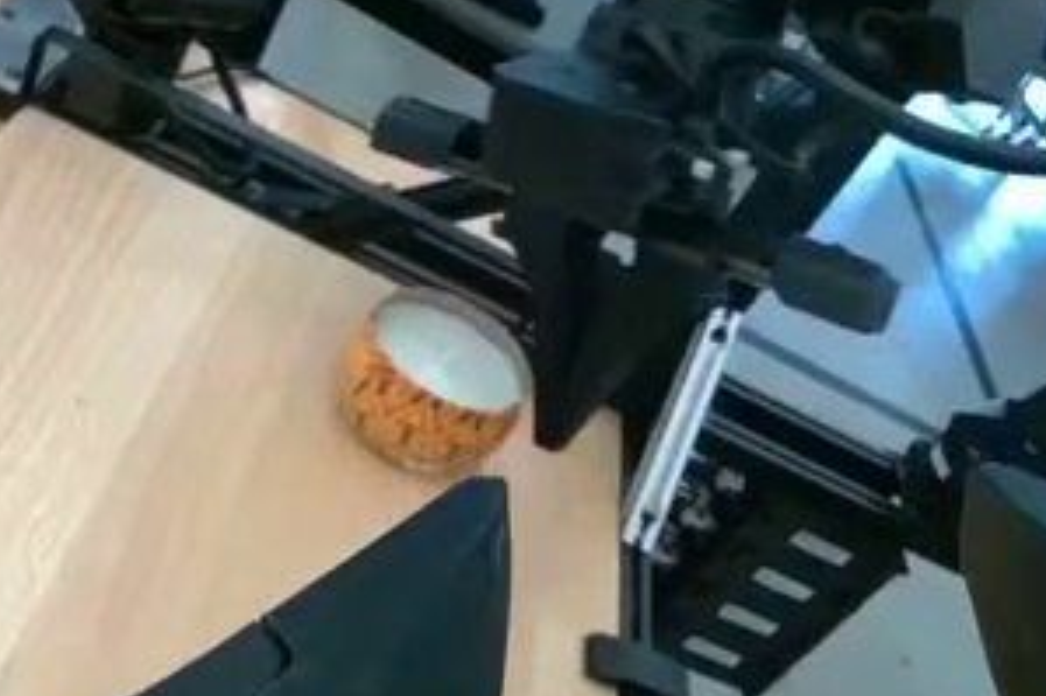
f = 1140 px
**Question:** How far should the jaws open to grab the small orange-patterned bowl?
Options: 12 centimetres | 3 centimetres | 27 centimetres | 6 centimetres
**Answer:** 6 centimetres

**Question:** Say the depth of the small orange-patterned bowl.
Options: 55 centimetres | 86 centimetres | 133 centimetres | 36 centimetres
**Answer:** 36 centimetres

